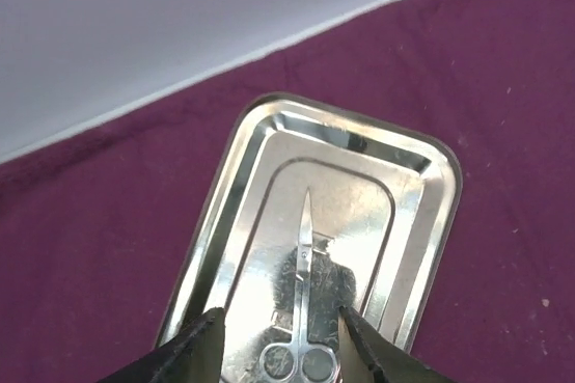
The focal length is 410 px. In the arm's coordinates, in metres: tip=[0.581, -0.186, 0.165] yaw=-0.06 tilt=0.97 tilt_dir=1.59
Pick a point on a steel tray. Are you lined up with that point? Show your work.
Steel tray: at (331, 204)
Spot straight below the gripper: (312, 305)
Error right in the picture ≈ 0.014 m
Error up in the picture ≈ 0.070 m
Picture right, in the arm's axes = (cos(yaw), sin(yaw)) = (cos(-0.06), sin(-0.06)) = (0.998, -0.060)
Picture up, in the arm's axes = (-sin(yaw), cos(yaw)) = (0.060, 0.998)
Move = error right × picture right + error up × picture up = 0.014 × (0.998, -0.060) + 0.070 × (0.060, 0.998) = (0.018, 0.069) m
New position = tip + move = (0.581, -0.186) + (0.018, 0.069) = (0.599, -0.117) m
Distance to move = √(0.018² + 0.069²) = 0.071 m
Lined up (within 0.02 m)? 0.071 ≥ 0.02, so no
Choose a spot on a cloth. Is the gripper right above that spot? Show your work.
Cloth: at (80, 226)
Spot straight below the gripper: (312, 305)
Error right in the picture ≈ -0.174 m
Error up in the picture ≈ 0.057 m
Picture right, in the arm's axes = (cos(yaw), sin(yaw)) = (cos(-0.06), sin(-0.06)) = (0.998, -0.060)
Picture up, in the arm's axes = (-sin(yaw), cos(yaw)) = (0.060, 0.998)
Move = error right × picture right + error up × picture up = -0.174 × (0.998, -0.060) + 0.057 × (0.060, 0.998) = (-0.170, 0.067) m
New position = tip + move = (0.581, -0.186) + (-0.170, 0.067) = (0.411, -0.119) m
Distance to move = √((-0.170)² + 0.067²) = 0.183 m
Lined up (within 0.02 m)? 0.183 ≥ 0.02, so no
